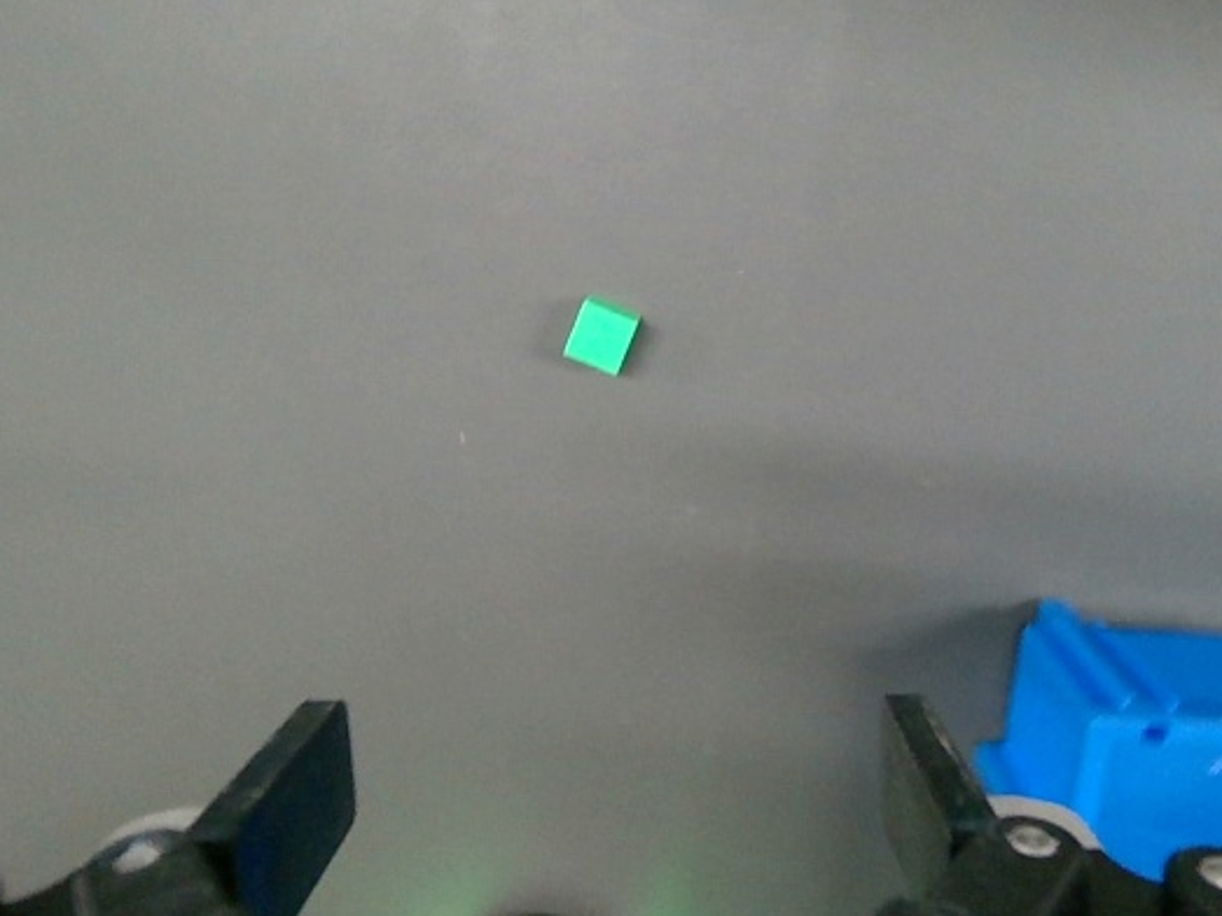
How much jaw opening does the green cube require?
1.4 inches
